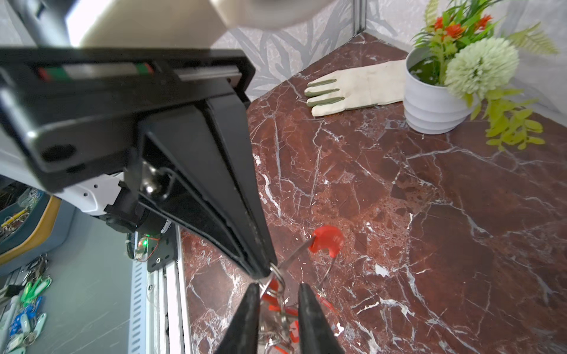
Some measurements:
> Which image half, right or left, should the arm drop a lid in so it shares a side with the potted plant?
right
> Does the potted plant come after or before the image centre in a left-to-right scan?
after
